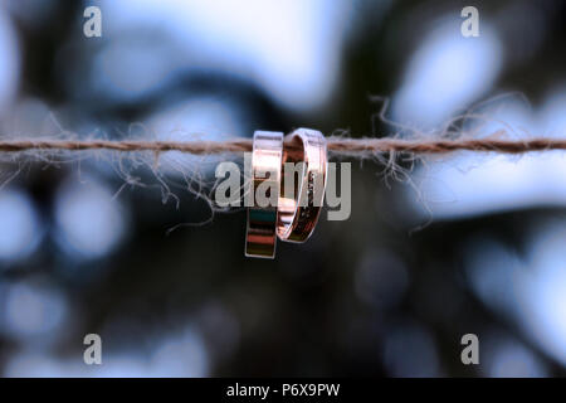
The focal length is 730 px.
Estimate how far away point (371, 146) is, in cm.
13.4
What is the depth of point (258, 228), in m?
0.124
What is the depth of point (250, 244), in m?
0.126
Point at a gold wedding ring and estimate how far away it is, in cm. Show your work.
Location: (260, 200)
Endpoints: (260, 257), (268, 131)
Apparent size = √((268 − 260)² + (257 − 131)²) = 126 px
Real size ≈ 2.1 cm
Depth = focal length × real size / apparent size = 730 × 2.1 / 126 = 12.2 cm
